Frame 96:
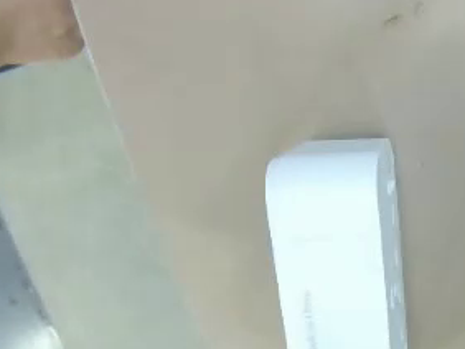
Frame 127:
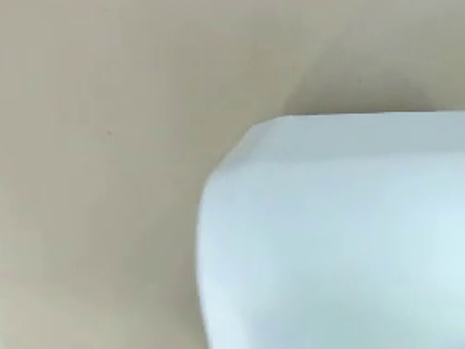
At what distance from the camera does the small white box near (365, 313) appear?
about 80 mm

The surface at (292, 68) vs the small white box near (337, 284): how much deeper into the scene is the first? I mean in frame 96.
about 61 mm

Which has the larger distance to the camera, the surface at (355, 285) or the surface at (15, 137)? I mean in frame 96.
the surface at (15, 137)

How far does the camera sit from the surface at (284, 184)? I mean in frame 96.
about 244 mm

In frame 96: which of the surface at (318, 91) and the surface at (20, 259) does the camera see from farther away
the surface at (20, 259)

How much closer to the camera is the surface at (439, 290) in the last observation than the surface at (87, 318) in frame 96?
1540 mm

